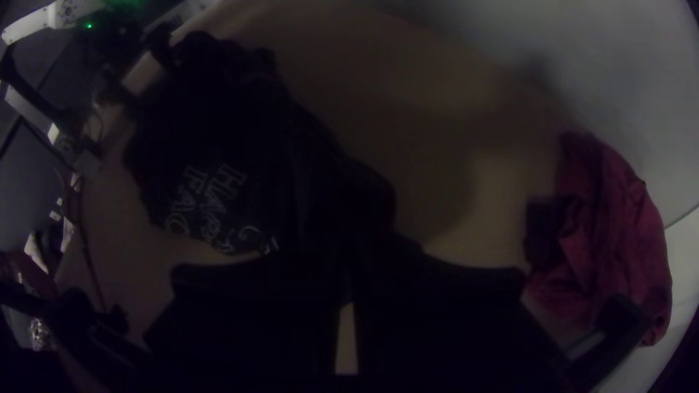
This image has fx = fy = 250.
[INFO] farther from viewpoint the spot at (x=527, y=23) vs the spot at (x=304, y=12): the spot at (x=304, y=12)
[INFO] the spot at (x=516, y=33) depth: 15.1 inches
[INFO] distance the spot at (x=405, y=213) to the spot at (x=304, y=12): 19.2 inches
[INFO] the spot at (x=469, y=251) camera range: 9.2 inches
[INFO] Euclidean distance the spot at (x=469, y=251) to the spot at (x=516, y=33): 18.1 inches
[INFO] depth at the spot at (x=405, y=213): 10.2 inches
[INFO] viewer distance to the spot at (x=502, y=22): 15.4 inches
